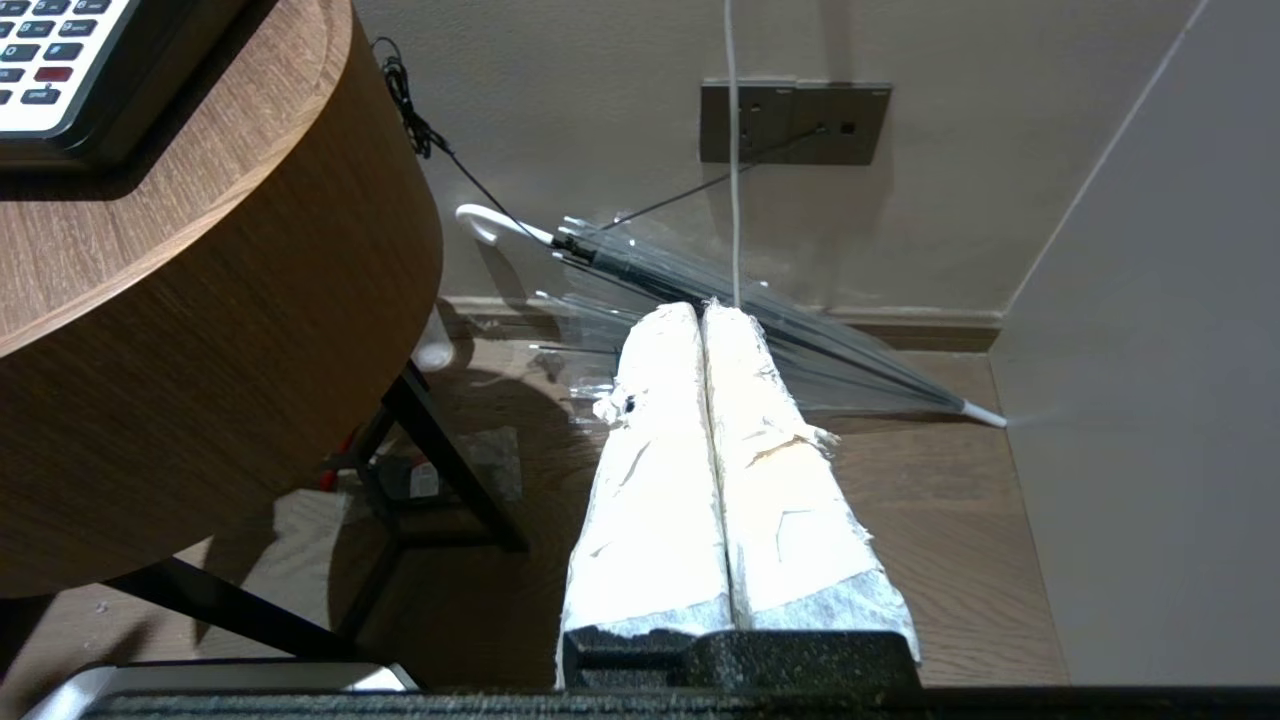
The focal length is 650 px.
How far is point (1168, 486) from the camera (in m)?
0.523
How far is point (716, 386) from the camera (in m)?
0.097
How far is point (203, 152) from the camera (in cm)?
29.2
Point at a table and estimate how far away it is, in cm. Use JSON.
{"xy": [200, 350], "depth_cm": 27.1}
